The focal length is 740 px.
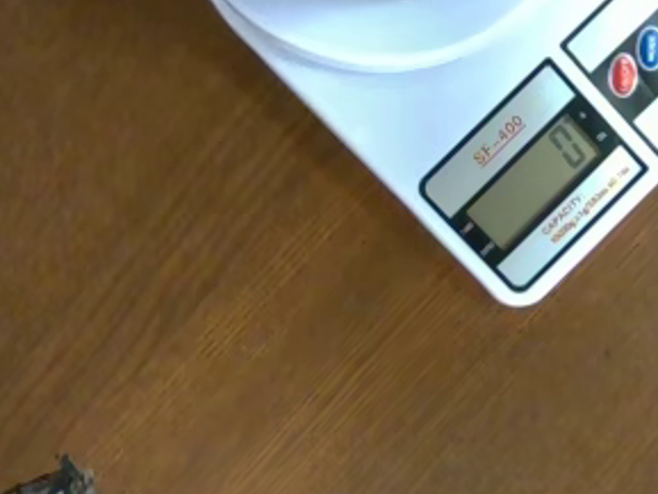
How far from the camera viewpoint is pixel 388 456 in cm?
28.7

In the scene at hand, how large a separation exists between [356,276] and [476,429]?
0.076m

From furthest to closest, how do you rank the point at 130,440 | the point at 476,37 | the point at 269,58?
the point at 130,440
the point at 269,58
the point at 476,37

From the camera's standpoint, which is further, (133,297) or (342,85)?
(133,297)

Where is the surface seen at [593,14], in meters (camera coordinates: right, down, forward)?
(0.097, -0.085, 0.260)

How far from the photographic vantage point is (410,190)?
26.7 cm

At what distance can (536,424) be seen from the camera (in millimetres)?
279

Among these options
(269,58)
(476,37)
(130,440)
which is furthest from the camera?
(130,440)

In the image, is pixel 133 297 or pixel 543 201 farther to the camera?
pixel 133 297

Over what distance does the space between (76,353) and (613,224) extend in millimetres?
212

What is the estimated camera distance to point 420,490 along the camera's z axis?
0.933 feet

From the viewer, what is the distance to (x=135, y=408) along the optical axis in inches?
11.82

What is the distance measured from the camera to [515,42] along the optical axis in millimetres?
262

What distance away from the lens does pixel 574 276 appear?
279 mm

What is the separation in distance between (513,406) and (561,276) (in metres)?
0.055

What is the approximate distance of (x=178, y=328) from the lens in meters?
0.299

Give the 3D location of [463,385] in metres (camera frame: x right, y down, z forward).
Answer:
(0.053, 0.054, 0.283)

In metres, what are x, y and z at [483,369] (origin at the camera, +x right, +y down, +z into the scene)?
(0.061, 0.048, 0.283)

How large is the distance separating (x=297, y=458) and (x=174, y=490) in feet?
0.161

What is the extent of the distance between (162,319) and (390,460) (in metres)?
0.104

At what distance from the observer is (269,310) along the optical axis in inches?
11.59

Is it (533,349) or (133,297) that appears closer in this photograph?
(533,349)
